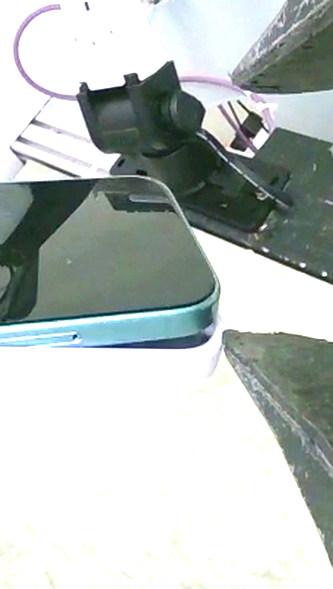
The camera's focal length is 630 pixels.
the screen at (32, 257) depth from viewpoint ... 15.0 centimeters
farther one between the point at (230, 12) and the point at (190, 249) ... The point at (230, 12)
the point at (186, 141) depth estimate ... 53.7 centimeters
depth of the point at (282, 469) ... 45.3 centimeters
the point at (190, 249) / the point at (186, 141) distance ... 40.0 centimeters
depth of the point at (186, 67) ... 71.5 centimeters
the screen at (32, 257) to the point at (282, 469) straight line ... 34.6 centimeters
